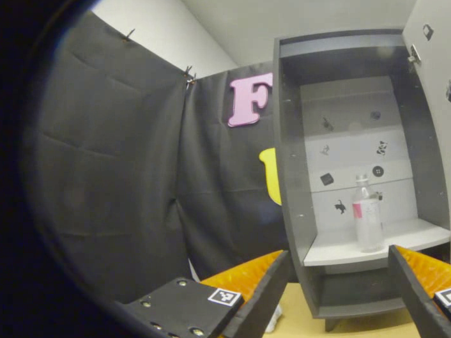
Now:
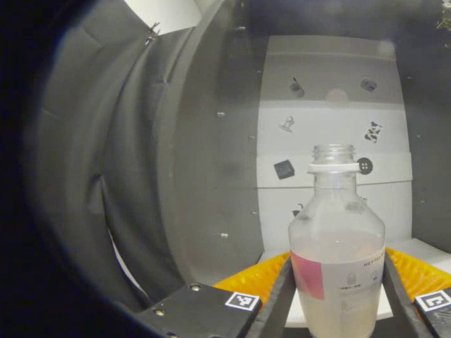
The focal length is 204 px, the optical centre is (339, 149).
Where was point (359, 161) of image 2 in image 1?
[374, 168]
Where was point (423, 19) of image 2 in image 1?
[401, 65]
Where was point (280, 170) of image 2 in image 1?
[324, 180]
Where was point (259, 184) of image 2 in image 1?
[312, 190]
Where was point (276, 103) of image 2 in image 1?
[315, 137]
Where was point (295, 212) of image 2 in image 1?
[336, 205]
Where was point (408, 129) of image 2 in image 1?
[406, 143]
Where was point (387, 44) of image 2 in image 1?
[386, 81]
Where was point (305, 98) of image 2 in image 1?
[334, 131]
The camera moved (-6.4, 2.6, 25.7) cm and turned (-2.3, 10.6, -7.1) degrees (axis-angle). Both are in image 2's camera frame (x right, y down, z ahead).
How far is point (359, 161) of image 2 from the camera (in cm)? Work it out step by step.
In image 1: (374, 168)
Lens distortion: small
Corrected for the turn = (374, 168) rotated by (2.3, -10.6, 7.1) degrees = (334, 161)
Parallax in x = 334 - 359 = -25 px
Pixels from centre = 334 - 339 = -5 px
Depth = (focal length · move right - pixels from centre · move ahead) / parallax = (204 · (-6.4) - (-5) · 25.7) / (-25) = (-1305.6 - (-128.5)) / (-25) = -1177.1 / (-25) = 47.1 cm
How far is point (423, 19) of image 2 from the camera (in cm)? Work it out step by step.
In image 1: (401, 65)
Lens distortion: too large to triangulate
Estimated depth ≈ 36.6 cm
